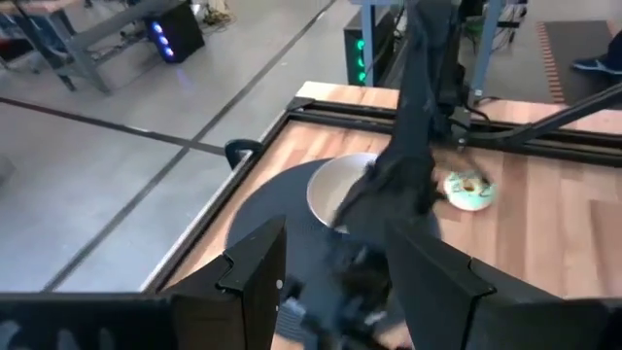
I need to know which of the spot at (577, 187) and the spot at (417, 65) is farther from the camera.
spot at (577, 187)
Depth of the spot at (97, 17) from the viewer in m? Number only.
3.306
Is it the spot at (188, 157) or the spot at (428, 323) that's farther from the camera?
spot at (188, 157)
